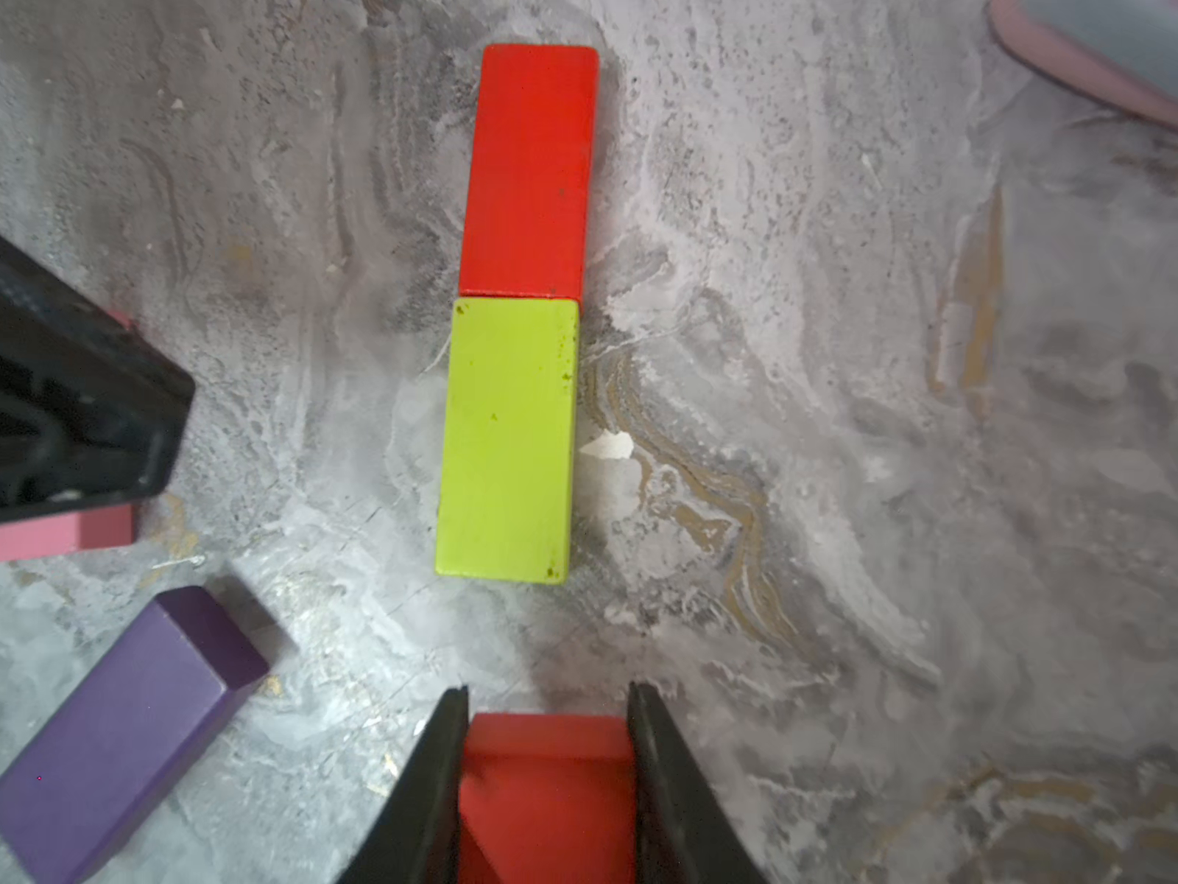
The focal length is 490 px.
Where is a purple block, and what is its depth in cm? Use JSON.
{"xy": [180, 670], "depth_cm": 11.3}
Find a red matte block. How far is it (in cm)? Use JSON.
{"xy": [533, 139], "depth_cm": 12.0}
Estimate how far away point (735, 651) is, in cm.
11.6
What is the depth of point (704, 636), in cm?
11.7
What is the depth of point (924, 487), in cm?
11.7
